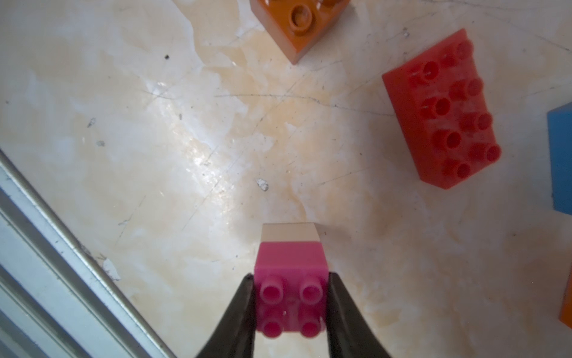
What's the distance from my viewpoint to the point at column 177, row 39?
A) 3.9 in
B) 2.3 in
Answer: A
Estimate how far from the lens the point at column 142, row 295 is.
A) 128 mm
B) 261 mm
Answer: A
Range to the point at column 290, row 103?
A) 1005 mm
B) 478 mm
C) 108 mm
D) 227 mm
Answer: C
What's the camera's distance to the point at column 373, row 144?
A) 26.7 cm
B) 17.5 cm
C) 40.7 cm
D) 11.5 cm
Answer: D
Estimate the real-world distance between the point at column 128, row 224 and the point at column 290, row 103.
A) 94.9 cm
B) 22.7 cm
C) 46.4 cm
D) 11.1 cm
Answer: D
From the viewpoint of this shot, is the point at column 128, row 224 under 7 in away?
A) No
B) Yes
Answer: B
